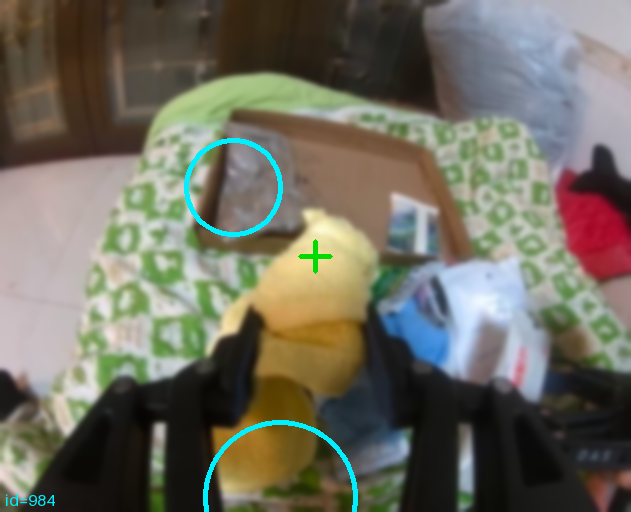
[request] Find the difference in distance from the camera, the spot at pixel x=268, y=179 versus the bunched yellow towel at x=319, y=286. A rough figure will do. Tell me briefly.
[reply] 17 centimeters farther.
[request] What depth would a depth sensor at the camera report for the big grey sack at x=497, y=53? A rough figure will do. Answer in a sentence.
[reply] The big grey sack at x=497, y=53 sits about 37 centimeters away.
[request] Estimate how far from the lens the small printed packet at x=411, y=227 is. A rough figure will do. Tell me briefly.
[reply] Roughly 32 centimeters.
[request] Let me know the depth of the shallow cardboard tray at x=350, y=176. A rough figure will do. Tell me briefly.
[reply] Around 36 centimeters.
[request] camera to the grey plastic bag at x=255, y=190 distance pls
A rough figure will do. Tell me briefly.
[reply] Roughly 26 centimeters.
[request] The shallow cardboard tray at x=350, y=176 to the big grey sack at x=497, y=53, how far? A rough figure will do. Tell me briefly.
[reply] Roughly 45 centimeters.
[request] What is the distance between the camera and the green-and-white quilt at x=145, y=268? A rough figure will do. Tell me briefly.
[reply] 21 centimeters from the camera.
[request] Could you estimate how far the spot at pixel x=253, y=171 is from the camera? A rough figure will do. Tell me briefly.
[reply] About 28 centimeters.
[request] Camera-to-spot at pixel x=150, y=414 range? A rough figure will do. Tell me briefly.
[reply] Depth: 6 centimeters.
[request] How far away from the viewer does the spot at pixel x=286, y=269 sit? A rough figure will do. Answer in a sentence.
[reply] The depth is 11 centimeters.
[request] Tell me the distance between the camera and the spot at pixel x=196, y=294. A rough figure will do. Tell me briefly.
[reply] 21 centimeters, roughly.
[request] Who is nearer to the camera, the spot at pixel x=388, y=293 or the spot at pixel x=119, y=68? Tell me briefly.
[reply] Going with the spot at pixel x=388, y=293.
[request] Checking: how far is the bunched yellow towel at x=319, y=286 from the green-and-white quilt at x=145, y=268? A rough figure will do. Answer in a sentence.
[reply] I get 19 centimeters.
